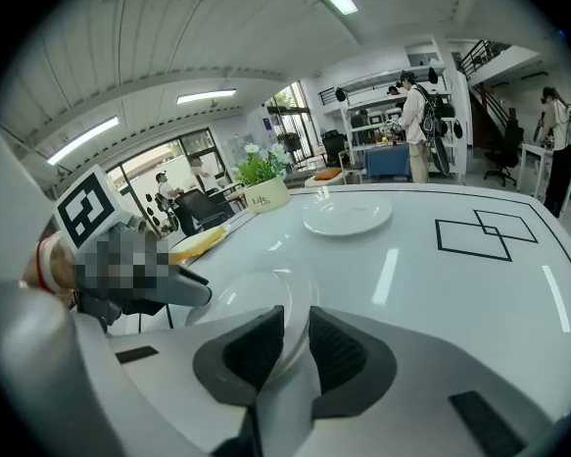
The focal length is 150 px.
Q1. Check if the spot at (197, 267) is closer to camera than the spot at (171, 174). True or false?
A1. True.

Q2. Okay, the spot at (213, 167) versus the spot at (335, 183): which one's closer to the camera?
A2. The spot at (335, 183).

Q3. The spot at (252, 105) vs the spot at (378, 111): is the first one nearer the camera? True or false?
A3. False.

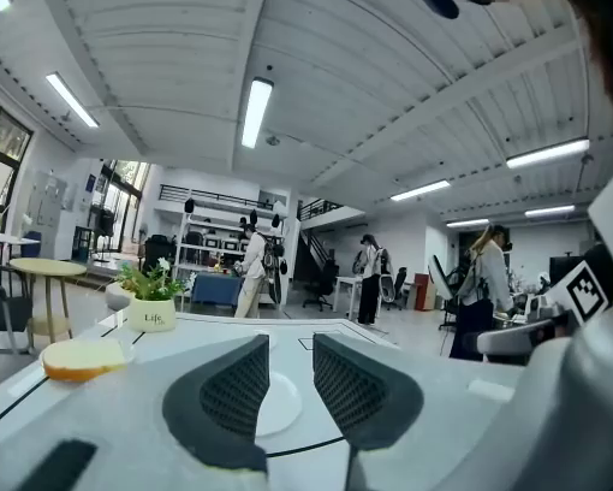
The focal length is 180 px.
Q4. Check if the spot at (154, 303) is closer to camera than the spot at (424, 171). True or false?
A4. True.

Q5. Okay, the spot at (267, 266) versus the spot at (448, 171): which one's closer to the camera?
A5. The spot at (267, 266).

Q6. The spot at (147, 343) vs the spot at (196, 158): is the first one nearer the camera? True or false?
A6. True.

